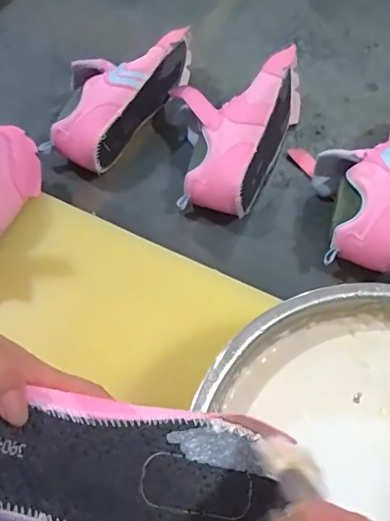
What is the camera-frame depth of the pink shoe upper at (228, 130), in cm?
60.8
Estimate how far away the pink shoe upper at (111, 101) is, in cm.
63.3
